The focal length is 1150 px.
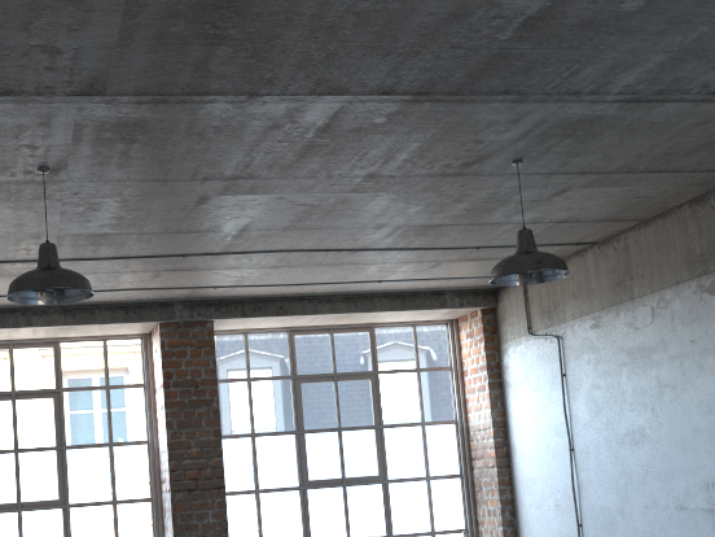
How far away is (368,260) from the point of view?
33.4ft

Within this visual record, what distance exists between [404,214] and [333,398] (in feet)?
14.3

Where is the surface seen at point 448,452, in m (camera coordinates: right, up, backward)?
(1.01, -2.04, -12.78)

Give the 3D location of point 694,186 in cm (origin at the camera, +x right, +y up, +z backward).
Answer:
(242, 58, -860)

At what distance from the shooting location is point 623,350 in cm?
994

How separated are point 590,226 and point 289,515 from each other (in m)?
4.67

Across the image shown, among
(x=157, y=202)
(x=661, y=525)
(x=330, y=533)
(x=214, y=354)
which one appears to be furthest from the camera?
(x=330, y=533)

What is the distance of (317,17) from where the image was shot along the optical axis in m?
3.71

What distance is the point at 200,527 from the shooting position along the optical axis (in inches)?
436

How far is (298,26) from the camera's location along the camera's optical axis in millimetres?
3760

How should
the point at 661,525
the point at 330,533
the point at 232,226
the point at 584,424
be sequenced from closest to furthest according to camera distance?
the point at 232,226, the point at 661,525, the point at 584,424, the point at 330,533

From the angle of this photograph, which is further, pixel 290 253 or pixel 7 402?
pixel 7 402

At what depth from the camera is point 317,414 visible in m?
12.4

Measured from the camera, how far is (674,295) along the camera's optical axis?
921 cm

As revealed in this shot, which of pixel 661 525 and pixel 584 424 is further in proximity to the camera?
pixel 584 424

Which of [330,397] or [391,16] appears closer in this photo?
[391,16]

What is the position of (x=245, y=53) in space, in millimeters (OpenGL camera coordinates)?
(-382, 723, -3936)

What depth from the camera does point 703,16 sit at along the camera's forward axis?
160 inches

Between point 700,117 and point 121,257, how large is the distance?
4.50 meters

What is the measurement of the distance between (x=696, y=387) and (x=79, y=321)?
5.69 m

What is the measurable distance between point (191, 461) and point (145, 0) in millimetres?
8242

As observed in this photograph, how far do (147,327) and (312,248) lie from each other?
285cm

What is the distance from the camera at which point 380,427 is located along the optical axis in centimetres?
1259
